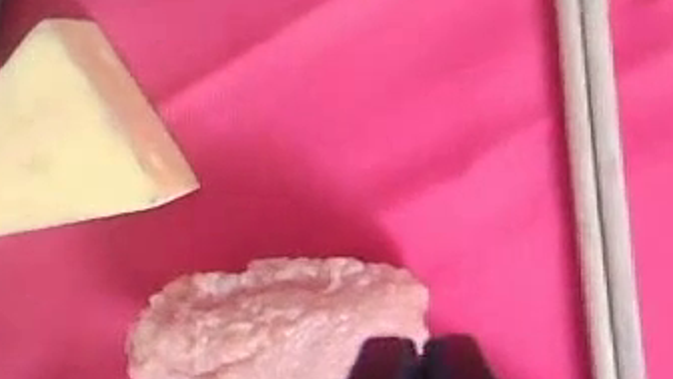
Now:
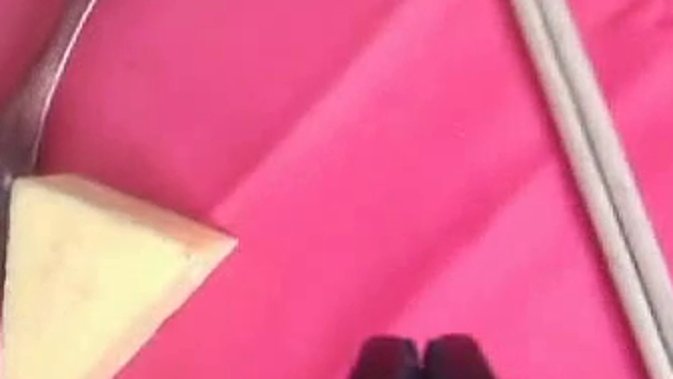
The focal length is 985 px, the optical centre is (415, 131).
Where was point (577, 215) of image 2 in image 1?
[560, 180]
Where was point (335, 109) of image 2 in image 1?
[341, 15]
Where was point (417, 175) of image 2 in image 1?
[411, 103]
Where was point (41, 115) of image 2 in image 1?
out of view
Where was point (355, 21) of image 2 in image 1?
out of view
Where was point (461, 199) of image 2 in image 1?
[450, 138]
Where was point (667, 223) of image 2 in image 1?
[645, 208]
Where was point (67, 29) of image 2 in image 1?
out of view
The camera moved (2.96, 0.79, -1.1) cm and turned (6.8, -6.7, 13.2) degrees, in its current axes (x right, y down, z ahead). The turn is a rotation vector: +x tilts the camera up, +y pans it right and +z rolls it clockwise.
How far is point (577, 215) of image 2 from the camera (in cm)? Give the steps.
In image 1: (560, 180)
Lens distortion: small
Without the rotation = (560, 180) rotated by (-6.8, 6.7, -13.2) degrees = (703, 251)
Disparity in x = 703 - 577 = 126 px
Pixels from centre = 703 - 415 = 288 px
Depth = (focal length · move right - pixels from centre · move ahead) / disparity = (985 · 2.96 - 288 · (-1.1)) / 126 = (2915.6 - (-316.8)) / 126 = 3232.4 / 126 = 25.7 cm
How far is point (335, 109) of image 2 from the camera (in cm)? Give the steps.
In image 1: (341, 15)
Lens distortion: small
Without the rotation = (341, 15) rotated by (-6.8, 6.7, -13.2) degrees = (445, 138)
Disparity in x = 445 - 335 = 110 px
Pixels from centre = 445 - 415 = 30 px
Depth = (focal length · move right - pixels from centre · move ahead) / disparity = (985 · 2.96 - 30 · (-1.1)) / 110 = (2915.6 - (-33)) / 110 = 2948.6 / 110 = 26.8 cm
